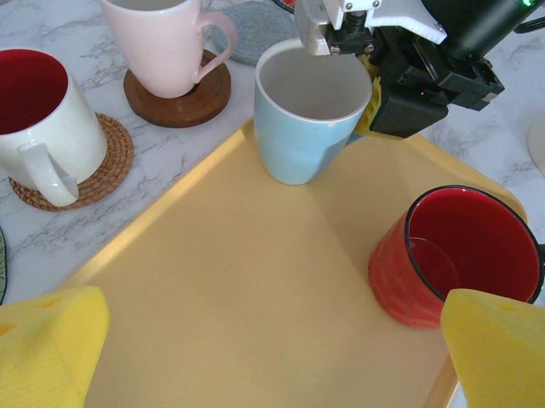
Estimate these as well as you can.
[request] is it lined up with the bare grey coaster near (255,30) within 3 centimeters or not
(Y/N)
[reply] N
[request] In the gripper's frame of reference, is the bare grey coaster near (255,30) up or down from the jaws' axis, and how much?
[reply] 5.7 centimeters up
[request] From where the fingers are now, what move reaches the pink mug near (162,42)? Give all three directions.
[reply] 9.3 centimeters left, 5.4 centimeters up and 22.4 centimeters forward
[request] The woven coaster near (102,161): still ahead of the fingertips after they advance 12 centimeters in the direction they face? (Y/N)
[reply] Y
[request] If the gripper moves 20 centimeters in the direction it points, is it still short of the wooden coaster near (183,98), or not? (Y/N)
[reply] Y
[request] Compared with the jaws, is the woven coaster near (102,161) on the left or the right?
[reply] left
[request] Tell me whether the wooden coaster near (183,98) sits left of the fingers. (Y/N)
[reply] Y
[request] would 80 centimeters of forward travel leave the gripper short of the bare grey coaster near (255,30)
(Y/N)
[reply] N
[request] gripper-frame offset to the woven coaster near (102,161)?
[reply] 15.8 centimeters left, 4.4 centimeters down and 21.0 centimeters forward
